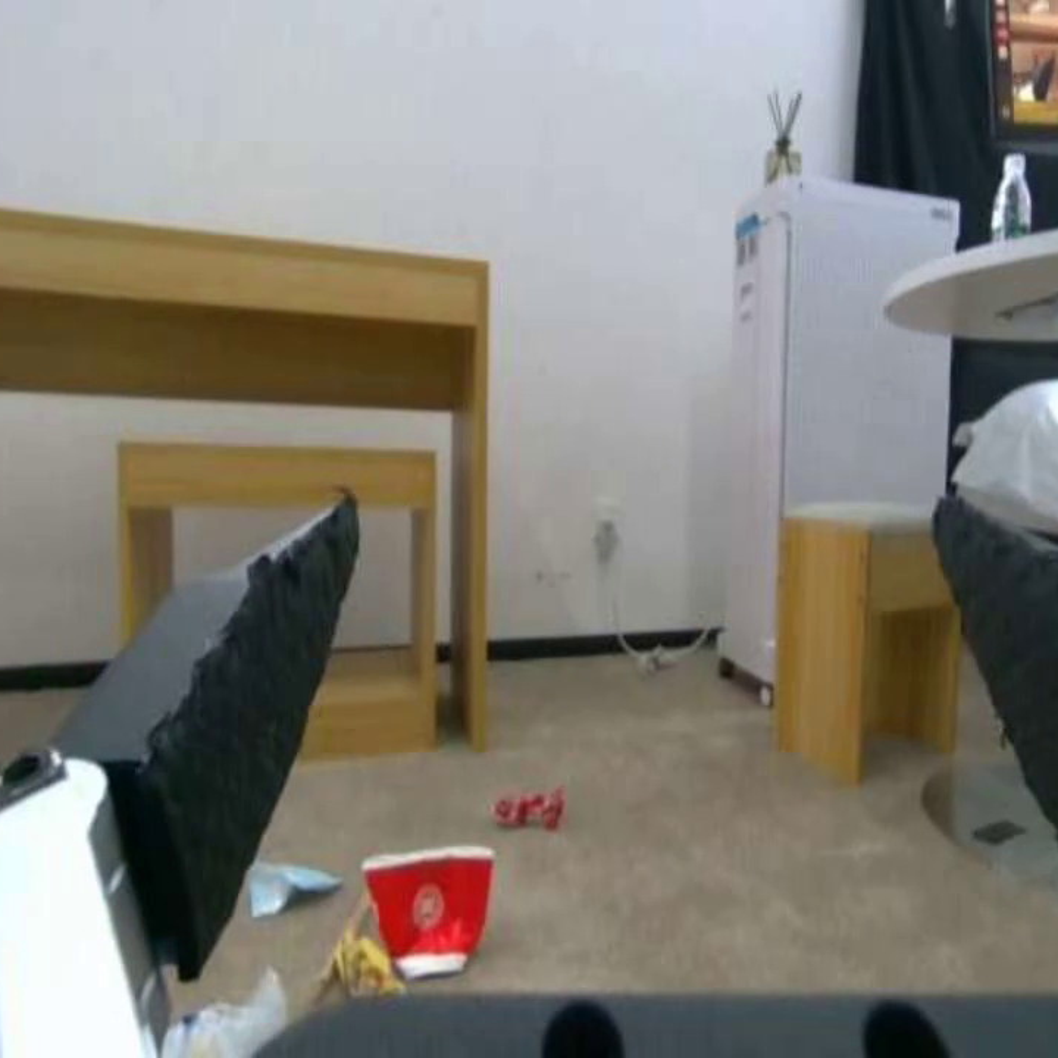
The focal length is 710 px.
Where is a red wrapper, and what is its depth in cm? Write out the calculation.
Pixel: (426, 894)
Edges: (377, 919), (487, 906)
Apparent size = sqrt((487 - 377)**2 + (919 - 906)**2) = 111 px
Real size ~ 13.4 cm
Distance = focal length * real size / apparent size = 710 * 13.4 / 111 = 85.7 cm
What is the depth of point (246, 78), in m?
1.902
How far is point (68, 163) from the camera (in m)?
1.790
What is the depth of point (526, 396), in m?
2.183
